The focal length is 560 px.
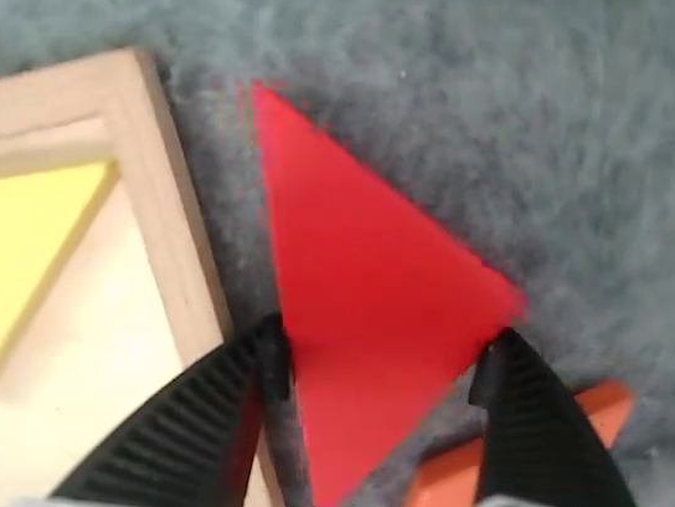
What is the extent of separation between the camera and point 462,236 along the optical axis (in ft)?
0.38

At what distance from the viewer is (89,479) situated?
8.0cm

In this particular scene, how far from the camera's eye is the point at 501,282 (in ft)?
0.37

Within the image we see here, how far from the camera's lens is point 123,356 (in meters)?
0.12

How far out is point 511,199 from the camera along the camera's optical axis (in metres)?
0.11

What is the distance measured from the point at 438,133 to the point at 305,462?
8.2 centimetres

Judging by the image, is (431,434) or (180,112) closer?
(180,112)

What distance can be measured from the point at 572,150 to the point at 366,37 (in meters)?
0.04

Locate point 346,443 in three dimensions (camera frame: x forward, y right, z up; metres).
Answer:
(0.121, 0.002, -0.040)

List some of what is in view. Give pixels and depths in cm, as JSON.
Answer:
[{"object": "red triangle", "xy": [372, 298], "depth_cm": 11.0}]

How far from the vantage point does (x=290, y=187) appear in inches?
4.05

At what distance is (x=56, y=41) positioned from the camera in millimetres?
107

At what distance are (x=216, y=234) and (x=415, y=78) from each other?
0.05 metres

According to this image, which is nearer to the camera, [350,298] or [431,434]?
[350,298]

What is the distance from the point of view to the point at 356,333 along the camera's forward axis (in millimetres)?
112

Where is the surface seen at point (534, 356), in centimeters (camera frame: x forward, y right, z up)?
(10.9, 3.7, -1.9)

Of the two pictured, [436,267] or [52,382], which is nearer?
[436,267]

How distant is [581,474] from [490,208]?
0.166ft
